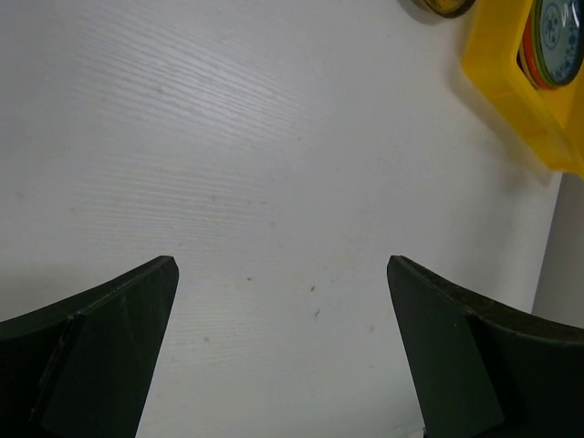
Q1. Tell me the distance from the viewpoint to the point at (76, 386).
A1. Around 8.2 centimeters

Q2. Compare the point at (287, 379) with the point at (238, 297): which one is closer to the camera?
A2. The point at (238, 297)

Q3. Camera-to-point at (353, 109) range?
A3. Around 32.4 centimeters

Q4. Estimate how far from the lens the point at (41, 26) is.
A4. Around 18.7 centimeters

